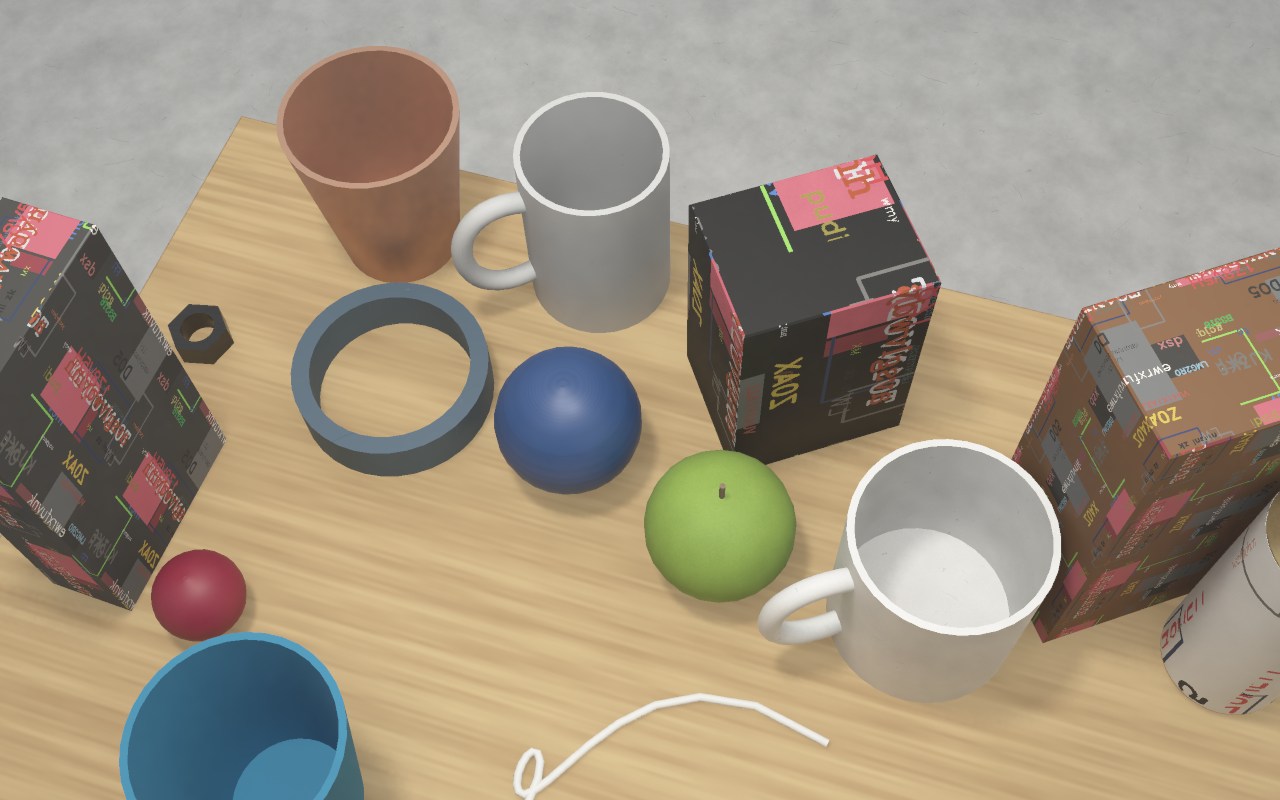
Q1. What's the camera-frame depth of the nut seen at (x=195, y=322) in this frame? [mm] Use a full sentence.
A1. By my estimate, the nut seen at (x=195, y=322) is 699 mm from the camera.

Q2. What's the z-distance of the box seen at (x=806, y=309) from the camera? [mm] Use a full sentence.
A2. The estimated depth of the box seen at (x=806, y=309) from the camera is 556 mm.

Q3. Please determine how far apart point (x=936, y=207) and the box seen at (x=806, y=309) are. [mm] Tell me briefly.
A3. Straight-line distance, point (x=936, y=207) to the box seen at (x=806, y=309): 1107 mm.

